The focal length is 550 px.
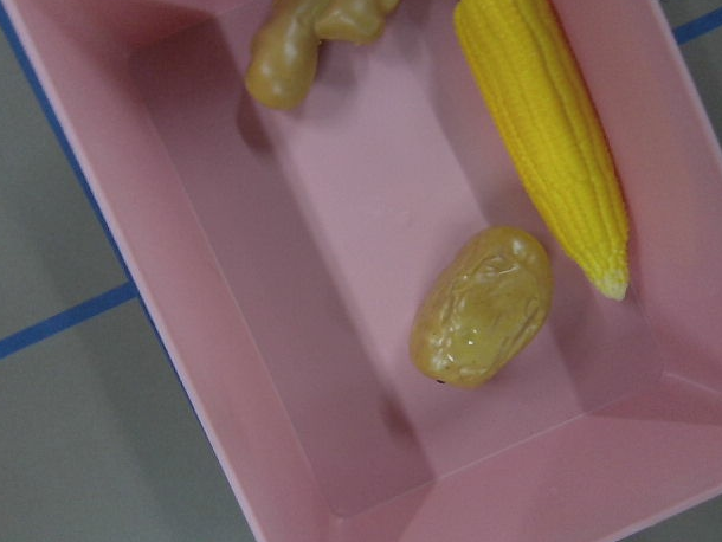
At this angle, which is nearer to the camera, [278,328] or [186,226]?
[186,226]

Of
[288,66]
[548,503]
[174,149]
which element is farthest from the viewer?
[174,149]

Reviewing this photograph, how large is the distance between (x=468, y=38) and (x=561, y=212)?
105 millimetres

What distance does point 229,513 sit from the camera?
32.5 cm

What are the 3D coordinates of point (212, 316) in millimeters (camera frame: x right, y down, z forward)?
(-74, 23, 276)

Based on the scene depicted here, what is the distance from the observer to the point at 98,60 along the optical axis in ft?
0.91

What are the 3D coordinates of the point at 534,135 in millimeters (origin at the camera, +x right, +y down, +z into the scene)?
(91, -71, 287)

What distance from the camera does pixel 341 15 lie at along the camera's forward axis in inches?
11.55

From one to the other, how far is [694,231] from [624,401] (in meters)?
0.12

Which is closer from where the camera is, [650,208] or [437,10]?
[650,208]

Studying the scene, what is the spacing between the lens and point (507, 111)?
0.958 feet

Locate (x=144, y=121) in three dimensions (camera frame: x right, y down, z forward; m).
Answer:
(-0.120, -0.084, 0.308)

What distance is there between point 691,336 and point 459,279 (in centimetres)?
13.4

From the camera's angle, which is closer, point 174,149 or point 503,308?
point 503,308

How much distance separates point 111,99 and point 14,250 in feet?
0.37

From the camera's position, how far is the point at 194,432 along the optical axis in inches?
12.74

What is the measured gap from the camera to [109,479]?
12.73 inches

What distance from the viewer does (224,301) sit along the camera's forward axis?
0.996ft

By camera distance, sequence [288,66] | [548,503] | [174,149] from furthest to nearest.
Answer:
[174,149]
[288,66]
[548,503]

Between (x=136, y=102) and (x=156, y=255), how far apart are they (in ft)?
0.37

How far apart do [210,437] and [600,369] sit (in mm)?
230

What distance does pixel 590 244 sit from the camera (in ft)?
0.97

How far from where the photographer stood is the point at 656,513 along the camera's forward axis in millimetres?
231
